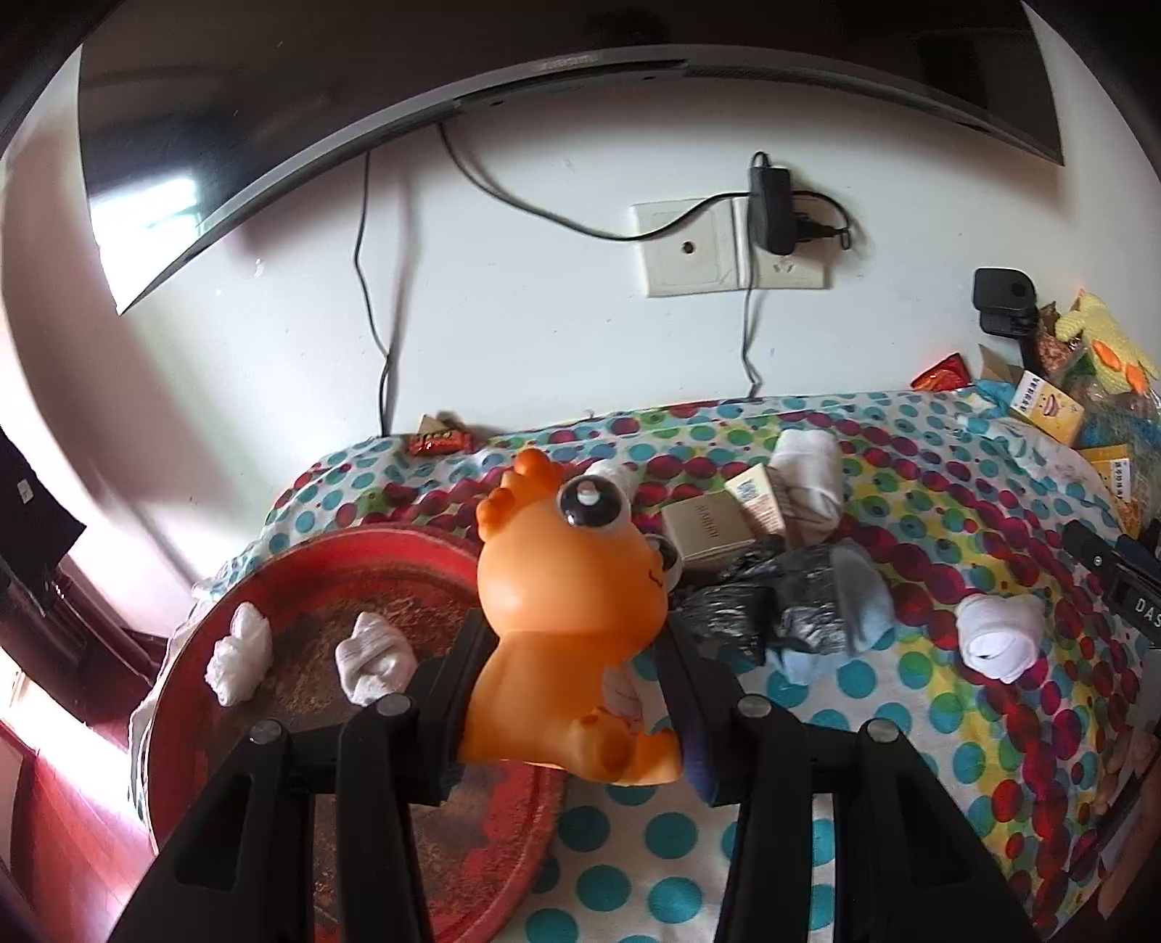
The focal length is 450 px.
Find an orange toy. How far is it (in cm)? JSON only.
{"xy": [574, 597], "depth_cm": 8.7}
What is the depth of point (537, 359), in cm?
40.5
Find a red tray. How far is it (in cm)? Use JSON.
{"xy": [481, 846], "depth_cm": 16.7}
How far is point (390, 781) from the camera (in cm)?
5.4
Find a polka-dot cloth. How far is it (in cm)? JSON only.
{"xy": [949, 519], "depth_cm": 25.0}
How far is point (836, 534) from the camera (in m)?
0.27
